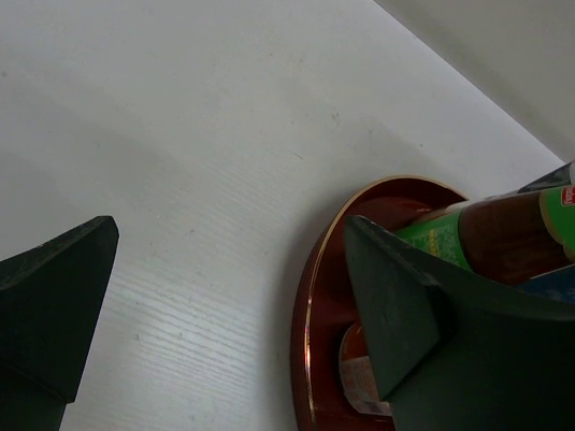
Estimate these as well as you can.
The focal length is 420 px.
<question>gap between jaw tips and the green-labelled bottle located at [491, 239], in centimeters?</question>
<answer>17.3 cm</answer>
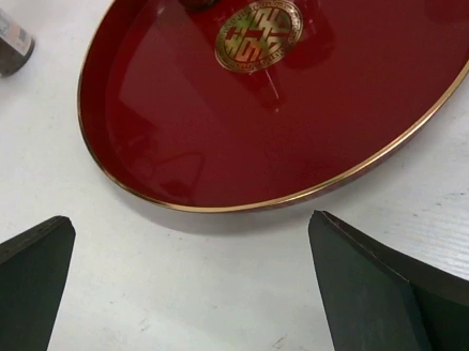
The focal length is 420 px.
<question>gap between jaw tips and the red tray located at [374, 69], in centimeters?</question>
<answer>17.3 cm</answer>
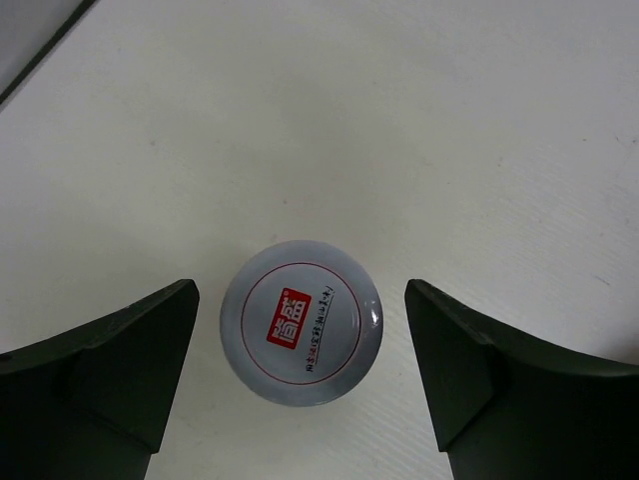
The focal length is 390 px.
<question>gap between jaw tips and the white-lidded jar located at [300, 335], in centimeters?</question>
<answer>1.8 cm</answer>
